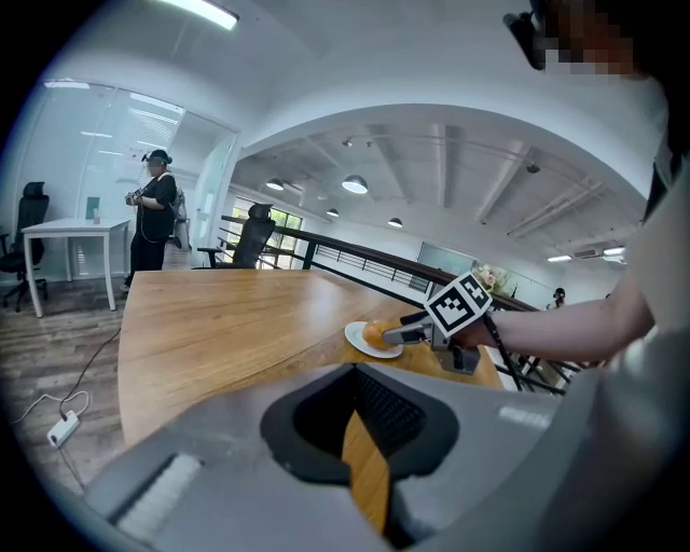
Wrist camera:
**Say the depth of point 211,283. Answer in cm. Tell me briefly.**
Depth: 43.5 centimeters.

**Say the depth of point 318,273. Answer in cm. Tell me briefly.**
Depth: 101.5 centimeters.

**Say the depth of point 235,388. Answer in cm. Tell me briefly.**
Depth: 17.4 centimeters.

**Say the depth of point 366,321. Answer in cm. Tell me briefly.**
Depth: 51.5 centimeters.

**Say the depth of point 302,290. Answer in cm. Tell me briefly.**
Depth: 63.6 centimeters.

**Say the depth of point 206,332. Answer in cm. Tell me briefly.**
Depth: 24.5 centimeters.

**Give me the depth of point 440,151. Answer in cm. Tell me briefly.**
I'd say 265.0 centimeters.

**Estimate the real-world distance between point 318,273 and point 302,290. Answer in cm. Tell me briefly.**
They're about 38.7 centimeters apart.

